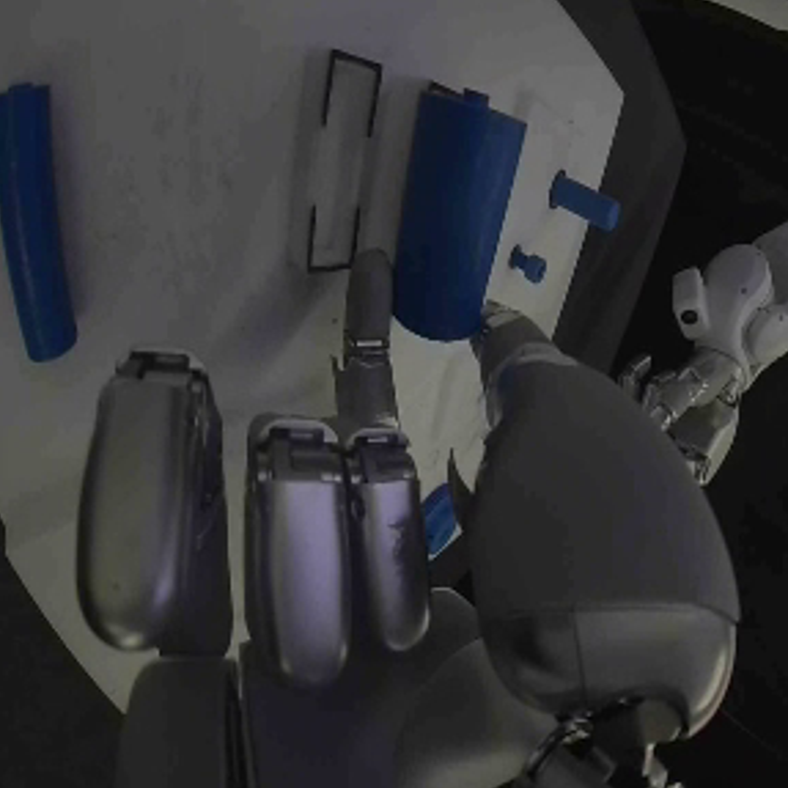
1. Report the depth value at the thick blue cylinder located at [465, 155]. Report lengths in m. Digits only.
0.103
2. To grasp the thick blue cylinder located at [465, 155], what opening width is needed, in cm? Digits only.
3.2
